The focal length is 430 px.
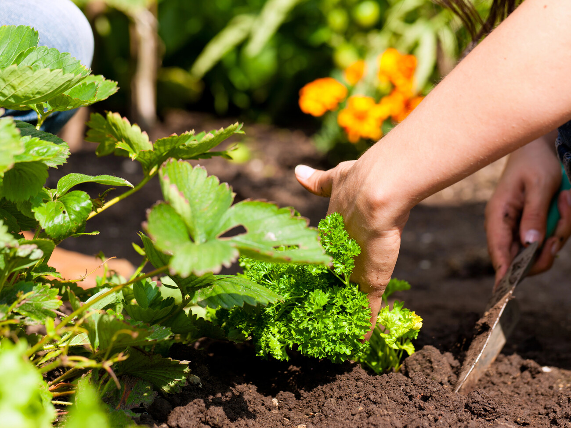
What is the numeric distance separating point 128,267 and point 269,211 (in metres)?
1.48

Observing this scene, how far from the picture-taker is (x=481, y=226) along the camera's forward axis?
3312 millimetres

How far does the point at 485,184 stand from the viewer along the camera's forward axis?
396 centimetres

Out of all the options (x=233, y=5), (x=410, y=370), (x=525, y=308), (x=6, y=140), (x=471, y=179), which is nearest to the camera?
(x=6, y=140)

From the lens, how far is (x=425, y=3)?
4.41 meters

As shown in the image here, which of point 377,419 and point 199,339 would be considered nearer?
point 377,419

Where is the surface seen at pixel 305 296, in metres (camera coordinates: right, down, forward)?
(0.05, 0.20, 1.05)

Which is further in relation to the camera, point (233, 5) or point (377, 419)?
point (233, 5)

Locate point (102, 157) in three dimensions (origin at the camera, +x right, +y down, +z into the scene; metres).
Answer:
(-1.65, -0.51, 3.90)

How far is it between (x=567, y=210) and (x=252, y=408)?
1.41 metres

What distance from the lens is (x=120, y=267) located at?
6.45 feet

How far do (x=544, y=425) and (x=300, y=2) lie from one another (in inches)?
188

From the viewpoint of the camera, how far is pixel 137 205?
3.34 m

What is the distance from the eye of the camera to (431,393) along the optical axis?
1.06m

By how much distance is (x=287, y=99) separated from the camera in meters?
5.32

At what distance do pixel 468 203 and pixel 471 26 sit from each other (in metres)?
2.44

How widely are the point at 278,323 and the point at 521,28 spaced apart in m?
0.80

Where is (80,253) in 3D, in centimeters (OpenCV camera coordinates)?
(-130, 25, 274)

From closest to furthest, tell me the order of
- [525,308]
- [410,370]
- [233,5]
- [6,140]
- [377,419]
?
[6,140] → [377,419] → [410,370] → [525,308] → [233,5]

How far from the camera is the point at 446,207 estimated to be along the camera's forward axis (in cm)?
362

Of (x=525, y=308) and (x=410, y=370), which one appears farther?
(x=525, y=308)

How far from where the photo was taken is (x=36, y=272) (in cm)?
90

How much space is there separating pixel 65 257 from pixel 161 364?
1.37 meters
